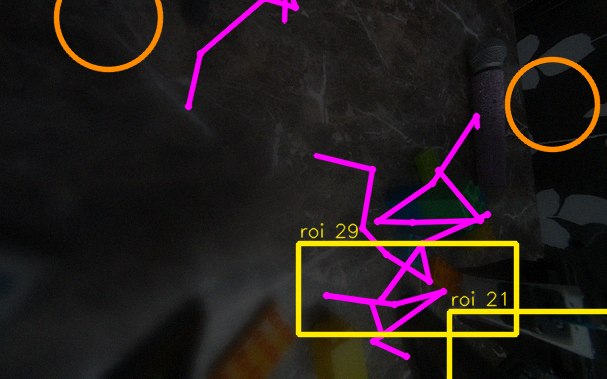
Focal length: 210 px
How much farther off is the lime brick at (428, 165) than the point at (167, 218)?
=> 14.2 cm.
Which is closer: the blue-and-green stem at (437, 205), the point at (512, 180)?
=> The blue-and-green stem at (437, 205).
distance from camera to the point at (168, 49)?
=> 15.4 cm.
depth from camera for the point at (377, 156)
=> 25.2 cm.
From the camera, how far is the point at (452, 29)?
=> 37.6 cm.
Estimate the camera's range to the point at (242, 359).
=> 14.8 cm.
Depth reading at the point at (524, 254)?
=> 45.0 cm.
